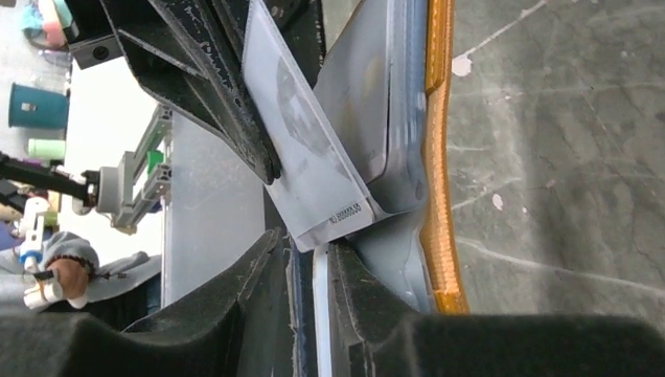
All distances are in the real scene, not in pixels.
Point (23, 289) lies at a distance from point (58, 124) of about 1.823 m.
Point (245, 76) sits 0.132 m from the camera.
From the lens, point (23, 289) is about 0.950 m away.
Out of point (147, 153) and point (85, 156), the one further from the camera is point (85, 156).
